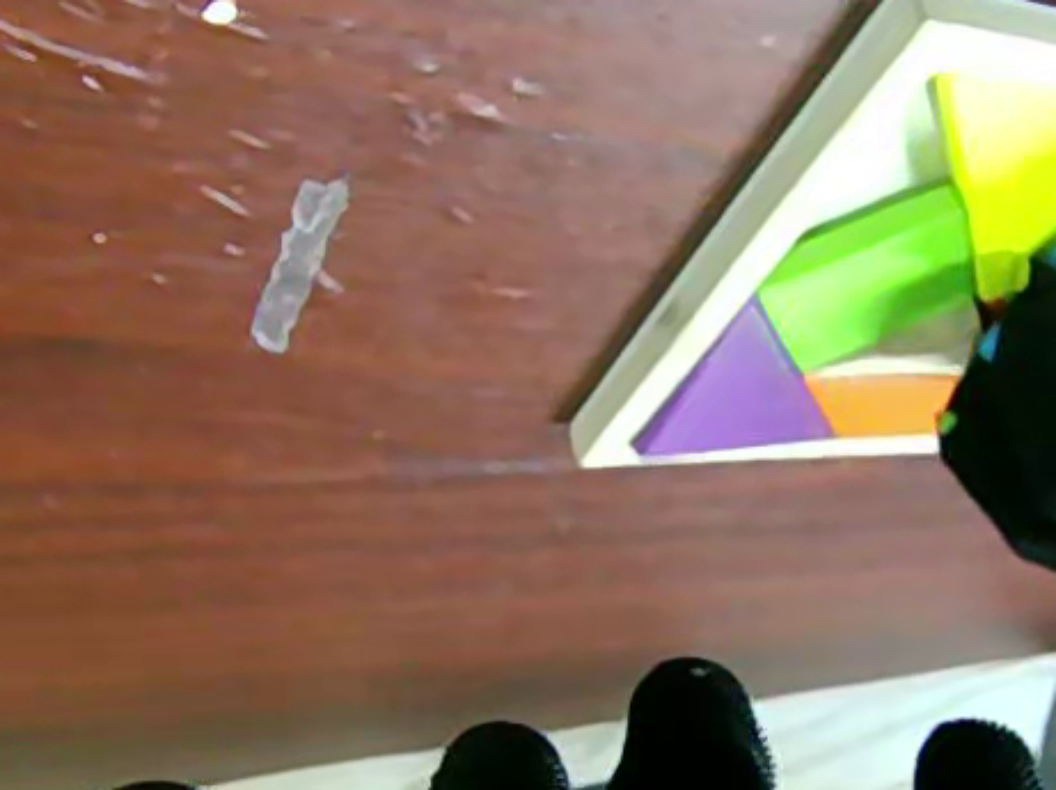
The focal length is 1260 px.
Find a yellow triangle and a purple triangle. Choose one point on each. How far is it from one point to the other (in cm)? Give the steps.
Yellow triangle: at (1052, 149), depth ≈ 27.9 cm
Purple triangle: at (745, 406), depth ≈ 34.7 cm
Offset in the image plane ≈ 8.6 cm
Depth offset = 34.7 - 27.9 = 6.8 cm
Straight-line distance = √(offset in the image plane² + depth offset²) = √(8.6² + 6.8²) = 11.0 cm
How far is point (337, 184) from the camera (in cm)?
23.0
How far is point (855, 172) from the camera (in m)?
0.26
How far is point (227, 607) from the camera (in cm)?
38.7
